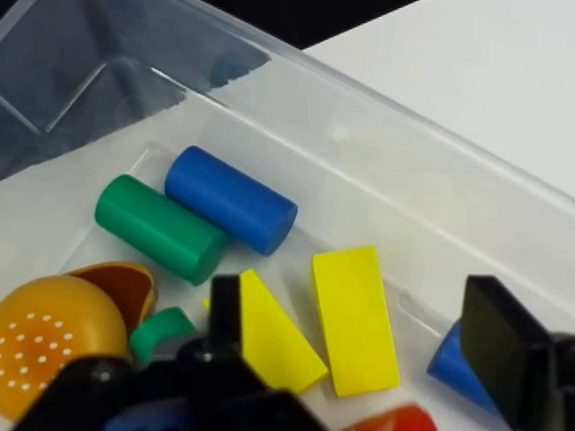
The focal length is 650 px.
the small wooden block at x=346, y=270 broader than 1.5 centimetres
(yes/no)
yes
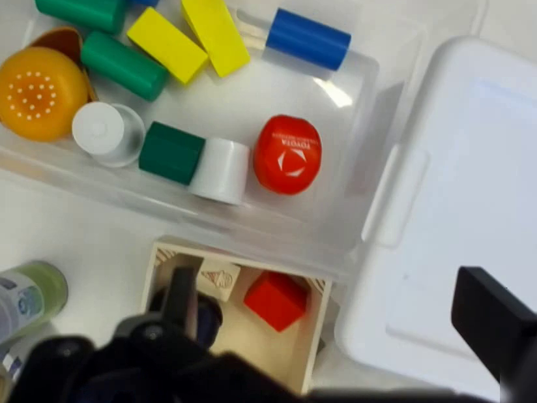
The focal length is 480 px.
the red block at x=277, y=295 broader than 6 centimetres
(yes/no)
no
